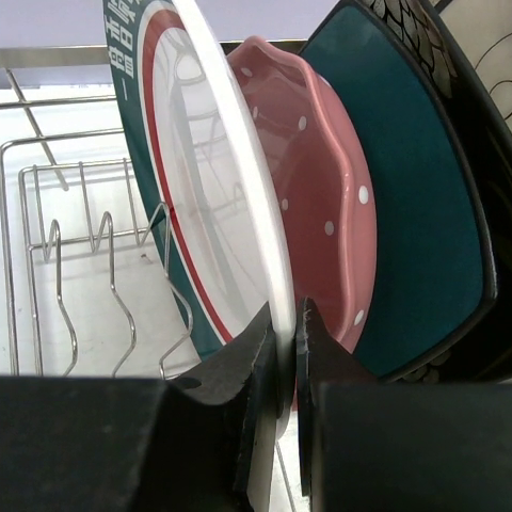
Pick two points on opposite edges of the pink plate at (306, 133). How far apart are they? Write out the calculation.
Real size ≈ 12.3 cm
Edges: (279, 50), (360, 332)
Size in pixels = sqrt((360 - 279)^2 + (332 - 50)^2) = 293 px
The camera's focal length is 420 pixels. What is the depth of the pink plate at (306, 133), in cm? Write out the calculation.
Depth = focal length * real size / size in pixels = 420 * 12.3 / 293 = 17.6 cm
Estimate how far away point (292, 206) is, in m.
0.170
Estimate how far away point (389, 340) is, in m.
0.192
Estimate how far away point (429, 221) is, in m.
0.171
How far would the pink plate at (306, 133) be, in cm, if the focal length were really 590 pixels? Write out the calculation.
Depth = focal length * real size / size in pixels = 590 * 12.3 / 293 = 24.8 cm
